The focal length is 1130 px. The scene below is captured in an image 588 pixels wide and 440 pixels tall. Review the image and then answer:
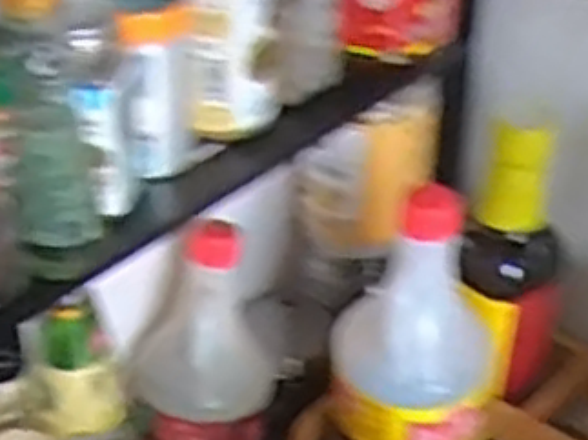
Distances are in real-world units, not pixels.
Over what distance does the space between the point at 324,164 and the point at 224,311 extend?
14.1 cm

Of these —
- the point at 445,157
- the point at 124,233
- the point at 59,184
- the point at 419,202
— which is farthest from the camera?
the point at 445,157

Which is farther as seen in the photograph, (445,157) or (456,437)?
(445,157)

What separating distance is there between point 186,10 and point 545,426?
340 millimetres

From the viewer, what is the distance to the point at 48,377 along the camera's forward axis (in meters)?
0.599

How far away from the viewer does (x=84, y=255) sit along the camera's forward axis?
529mm

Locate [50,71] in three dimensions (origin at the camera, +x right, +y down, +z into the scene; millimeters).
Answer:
(-105, -64, 481)

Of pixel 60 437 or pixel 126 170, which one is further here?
pixel 60 437

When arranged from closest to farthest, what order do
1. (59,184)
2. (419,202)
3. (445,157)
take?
(59,184), (419,202), (445,157)

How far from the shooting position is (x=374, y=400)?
2.089 ft

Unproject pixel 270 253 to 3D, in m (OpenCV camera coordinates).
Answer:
(-0.017, 0.024, 0.793)

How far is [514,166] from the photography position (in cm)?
67.9

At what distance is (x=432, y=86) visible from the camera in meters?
0.713

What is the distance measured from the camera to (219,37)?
23.55 inches

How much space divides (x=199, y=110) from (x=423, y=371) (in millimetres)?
186

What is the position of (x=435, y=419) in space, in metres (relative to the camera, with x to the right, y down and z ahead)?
(0.078, 0.112, 0.648)

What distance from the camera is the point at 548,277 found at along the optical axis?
27.90 inches

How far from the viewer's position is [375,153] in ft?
2.358

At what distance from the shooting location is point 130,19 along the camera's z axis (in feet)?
1.829

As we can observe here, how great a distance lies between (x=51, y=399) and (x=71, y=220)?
0.136 meters

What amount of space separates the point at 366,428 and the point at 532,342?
13.6 cm

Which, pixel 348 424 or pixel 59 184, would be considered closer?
pixel 59 184

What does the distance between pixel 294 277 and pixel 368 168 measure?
0.131 metres
